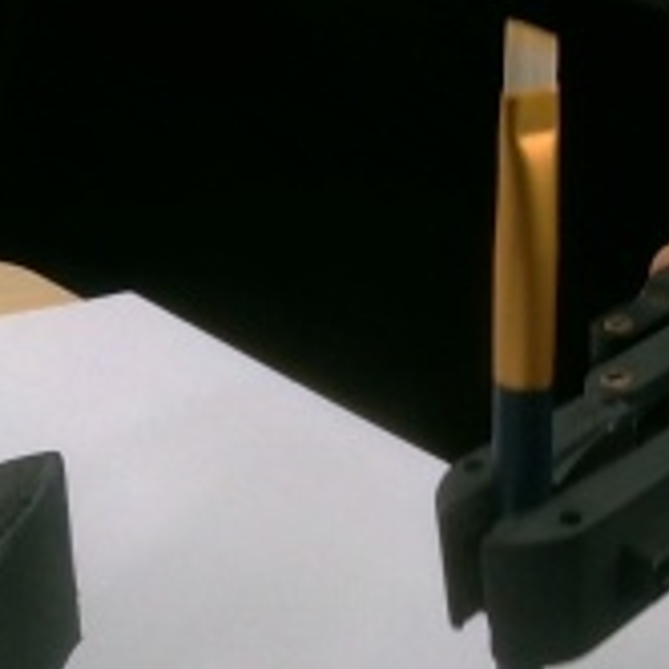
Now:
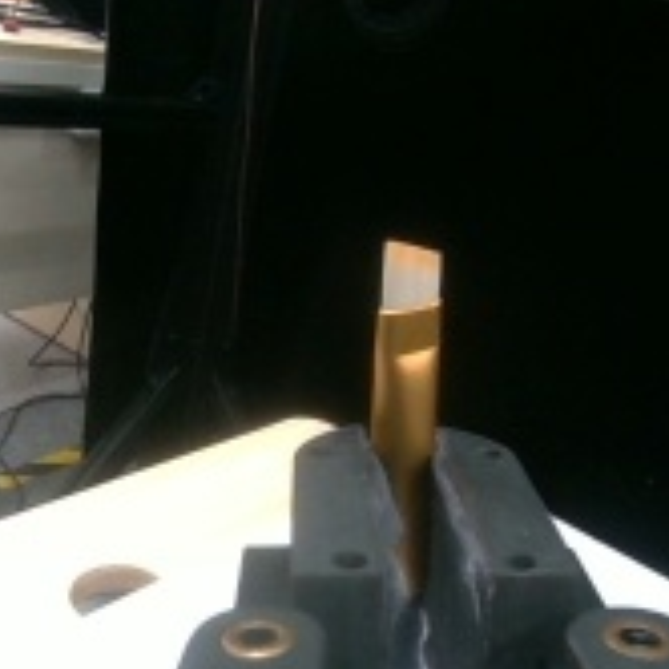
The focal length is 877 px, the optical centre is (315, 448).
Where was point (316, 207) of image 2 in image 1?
[67, 110]
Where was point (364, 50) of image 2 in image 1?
out of view
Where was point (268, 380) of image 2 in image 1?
hidden
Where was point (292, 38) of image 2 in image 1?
out of view
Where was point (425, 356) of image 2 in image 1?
moved
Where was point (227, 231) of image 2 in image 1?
out of view
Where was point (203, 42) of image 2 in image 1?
out of view
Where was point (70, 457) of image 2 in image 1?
out of view
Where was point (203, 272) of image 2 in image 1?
out of view
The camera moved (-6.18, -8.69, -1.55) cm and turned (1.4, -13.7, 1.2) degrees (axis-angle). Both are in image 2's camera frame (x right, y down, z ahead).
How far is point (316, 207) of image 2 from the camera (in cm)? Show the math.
Match in image 1: (67, 110)
Lens distortion: small
With the camera's turn undone = (67, 110) rotated by (-1.4, 13.7, -1.2) degrees = (278, 150)
Shift in y = 150 - 207 = -57 px
Pixels from centre = 150 - 448 = -298 px
Depth = (focal length * move down - pixels from centre * move ahead) / shift = (877 * (-8.69) - (-298) * (-1.55)) / (-57) = (-7621.13 - 461.9) / (-57) = -8083.03 / (-57) = 141.8 cm
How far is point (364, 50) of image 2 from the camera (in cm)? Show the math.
Match in image 1: out of view, so can't triangulate
Depth by eye ≈ 129.0 cm
